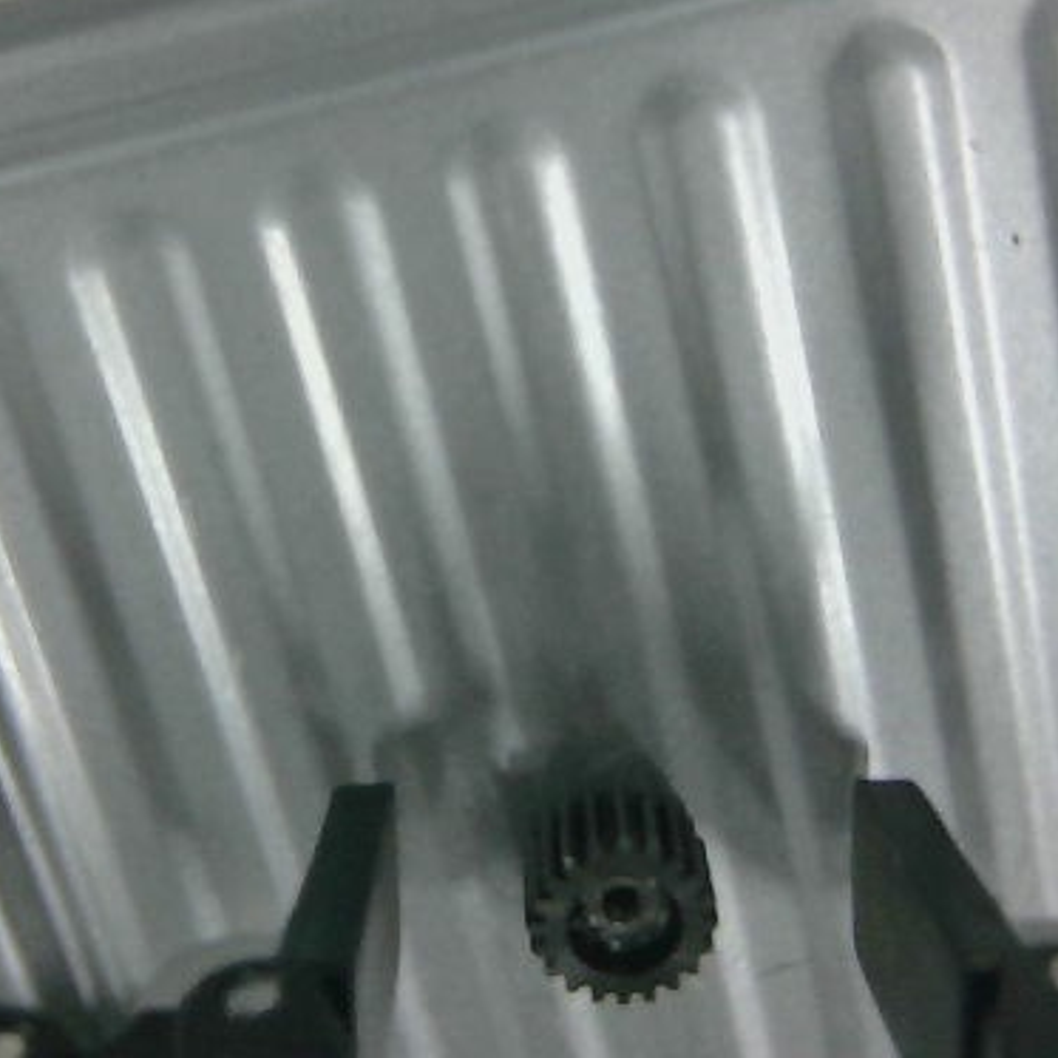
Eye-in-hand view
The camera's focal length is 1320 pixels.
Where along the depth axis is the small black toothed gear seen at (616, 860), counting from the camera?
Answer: about 14.5 cm
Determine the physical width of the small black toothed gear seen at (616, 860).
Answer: about 2.0 cm
